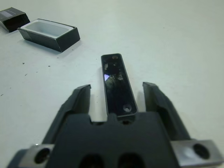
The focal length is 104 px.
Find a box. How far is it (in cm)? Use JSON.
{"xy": [45, 38], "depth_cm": 16.4}
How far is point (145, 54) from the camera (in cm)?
16.3
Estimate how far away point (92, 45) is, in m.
0.180
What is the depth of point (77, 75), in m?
0.138
